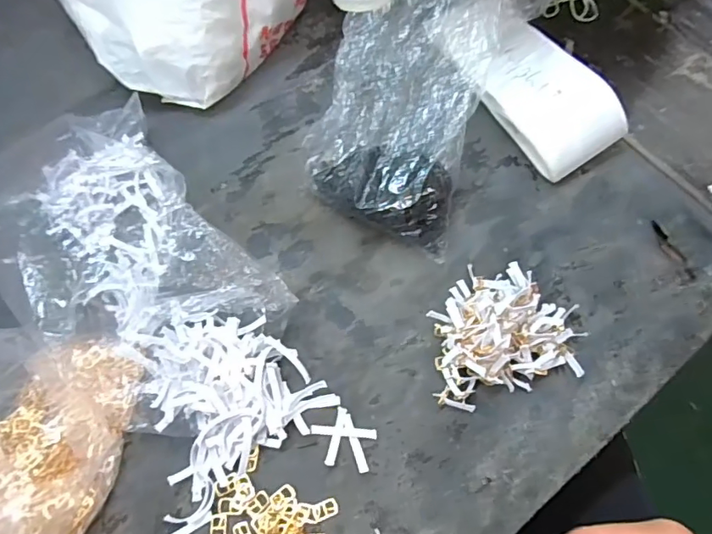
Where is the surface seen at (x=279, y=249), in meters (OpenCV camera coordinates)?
(-0.068, -0.014, 0.453)

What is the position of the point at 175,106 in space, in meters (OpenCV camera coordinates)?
(-0.175, -0.154, 0.503)

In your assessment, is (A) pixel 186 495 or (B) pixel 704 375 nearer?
(A) pixel 186 495

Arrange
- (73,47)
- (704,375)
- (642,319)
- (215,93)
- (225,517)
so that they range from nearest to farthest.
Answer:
(225,517)
(642,319)
(215,93)
(73,47)
(704,375)

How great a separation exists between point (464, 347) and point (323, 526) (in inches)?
6.61

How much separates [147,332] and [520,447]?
305 mm

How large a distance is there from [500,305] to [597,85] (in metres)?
0.210

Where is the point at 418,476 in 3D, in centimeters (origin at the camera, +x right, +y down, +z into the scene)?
(4.6, 15.8, 37.8)

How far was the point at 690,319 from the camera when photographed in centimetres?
42.5

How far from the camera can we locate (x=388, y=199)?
42.1cm

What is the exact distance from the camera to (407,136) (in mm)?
427

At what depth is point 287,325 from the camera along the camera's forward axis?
42.2 centimetres

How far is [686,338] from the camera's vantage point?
419 millimetres

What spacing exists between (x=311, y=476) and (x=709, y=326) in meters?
0.343

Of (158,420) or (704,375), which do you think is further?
(704,375)

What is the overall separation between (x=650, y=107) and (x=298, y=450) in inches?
17.32

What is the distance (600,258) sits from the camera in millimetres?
441

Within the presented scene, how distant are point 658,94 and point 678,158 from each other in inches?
2.89

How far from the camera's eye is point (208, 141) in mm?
497

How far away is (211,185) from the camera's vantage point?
0.476 metres

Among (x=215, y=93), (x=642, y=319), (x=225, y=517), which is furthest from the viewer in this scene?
(x=215, y=93)

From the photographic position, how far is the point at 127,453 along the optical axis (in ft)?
1.268
